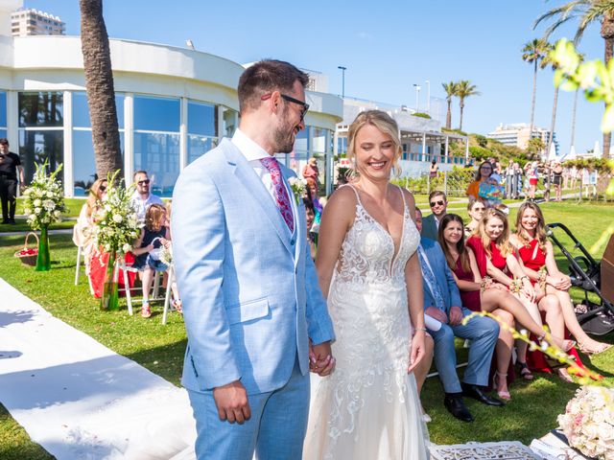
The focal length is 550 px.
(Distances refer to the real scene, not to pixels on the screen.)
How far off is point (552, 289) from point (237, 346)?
4.95 meters

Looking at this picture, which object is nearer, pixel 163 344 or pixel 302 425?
pixel 302 425

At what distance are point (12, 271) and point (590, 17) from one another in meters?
23.1

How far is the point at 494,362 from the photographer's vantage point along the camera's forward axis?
5297 millimetres

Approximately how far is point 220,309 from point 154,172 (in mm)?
21882

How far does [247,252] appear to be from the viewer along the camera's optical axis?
6.96 feet

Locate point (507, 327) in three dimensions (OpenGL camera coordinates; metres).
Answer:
(0.41, -0.20, -1.11)

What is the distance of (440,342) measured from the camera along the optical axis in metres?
4.76

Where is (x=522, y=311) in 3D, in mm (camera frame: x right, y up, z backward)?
(2106, -802, -5367)

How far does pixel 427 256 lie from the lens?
198 inches

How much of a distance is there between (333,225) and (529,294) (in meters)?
3.56

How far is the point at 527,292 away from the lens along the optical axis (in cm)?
587

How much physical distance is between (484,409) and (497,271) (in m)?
1.69

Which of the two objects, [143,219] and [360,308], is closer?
[360,308]

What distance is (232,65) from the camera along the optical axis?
24.5 metres

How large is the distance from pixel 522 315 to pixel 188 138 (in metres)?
20.1

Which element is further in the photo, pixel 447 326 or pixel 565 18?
pixel 565 18

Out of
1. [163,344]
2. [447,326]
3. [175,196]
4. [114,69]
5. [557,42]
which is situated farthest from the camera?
[114,69]

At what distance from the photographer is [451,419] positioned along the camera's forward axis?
457cm

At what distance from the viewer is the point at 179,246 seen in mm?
2057

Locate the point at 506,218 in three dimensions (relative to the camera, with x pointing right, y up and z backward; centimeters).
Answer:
(218, 12, -602)

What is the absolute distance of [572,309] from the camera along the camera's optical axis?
5.99 metres

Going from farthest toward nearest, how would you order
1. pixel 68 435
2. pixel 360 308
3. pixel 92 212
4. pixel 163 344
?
pixel 92 212
pixel 163 344
pixel 68 435
pixel 360 308
